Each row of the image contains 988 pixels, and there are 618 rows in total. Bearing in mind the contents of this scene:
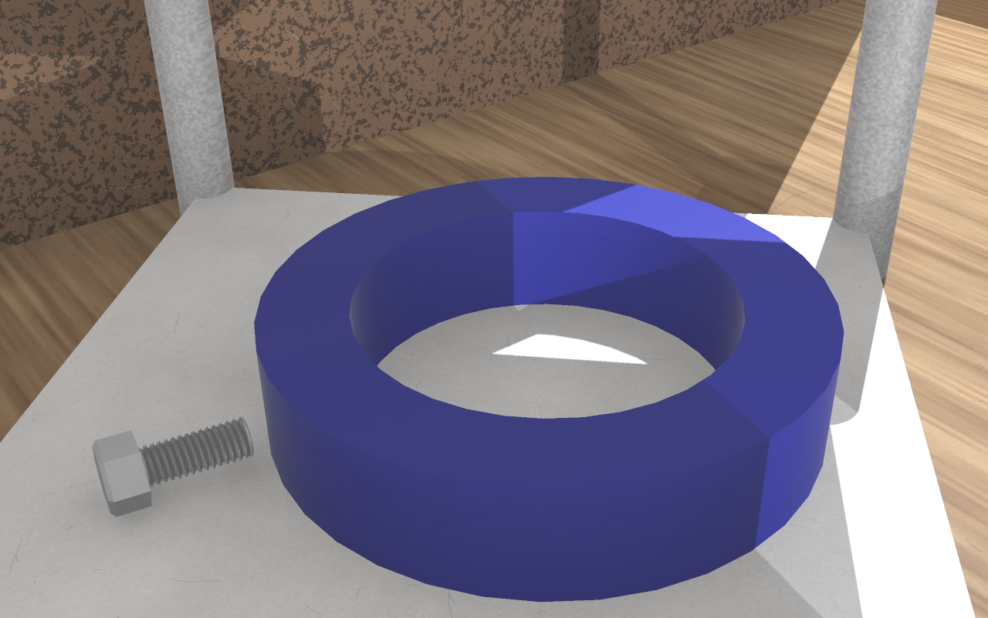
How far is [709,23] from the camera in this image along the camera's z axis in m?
0.47

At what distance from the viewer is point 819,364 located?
0.682 feet

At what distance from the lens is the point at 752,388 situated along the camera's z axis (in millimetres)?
202

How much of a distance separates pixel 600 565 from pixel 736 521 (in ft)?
0.08

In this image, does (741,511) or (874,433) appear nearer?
(741,511)

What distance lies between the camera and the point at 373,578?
0.20m

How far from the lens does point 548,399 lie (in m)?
0.24

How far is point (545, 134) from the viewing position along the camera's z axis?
1.293ft

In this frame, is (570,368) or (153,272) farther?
(153,272)

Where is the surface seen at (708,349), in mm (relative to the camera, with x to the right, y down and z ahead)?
(46, 9, 250)

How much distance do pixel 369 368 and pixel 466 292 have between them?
2.42 inches

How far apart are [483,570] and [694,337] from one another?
0.09 meters

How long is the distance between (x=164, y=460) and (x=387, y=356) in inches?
2.29

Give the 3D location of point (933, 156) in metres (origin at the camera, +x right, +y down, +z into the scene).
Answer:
(0.140, -0.049, 0.374)

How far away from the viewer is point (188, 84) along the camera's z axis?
0.30 meters

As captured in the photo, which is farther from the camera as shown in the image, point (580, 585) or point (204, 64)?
point (204, 64)

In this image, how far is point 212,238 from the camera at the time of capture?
30.3 centimetres
